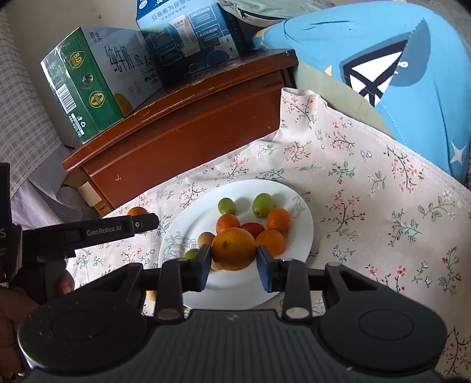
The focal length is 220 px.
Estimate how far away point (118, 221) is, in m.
0.148
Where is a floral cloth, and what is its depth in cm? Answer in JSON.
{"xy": [390, 216], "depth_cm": 20.9}
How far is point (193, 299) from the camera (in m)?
0.222
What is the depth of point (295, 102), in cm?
32.0
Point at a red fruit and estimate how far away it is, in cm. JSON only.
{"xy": [255, 228], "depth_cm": 25.7}
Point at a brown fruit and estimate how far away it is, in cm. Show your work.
Pixel: (232, 247)
Edge pixels: (233, 227), (233, 270)
Size in the image = 270 - 227 = 43 px
Real size: about 2.8 cm
Distance = focal length * real size / size in the image = 220 * 2.8 / 43 = 14.3 cm
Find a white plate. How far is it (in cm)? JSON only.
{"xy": [229, 290], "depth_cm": 22.4}
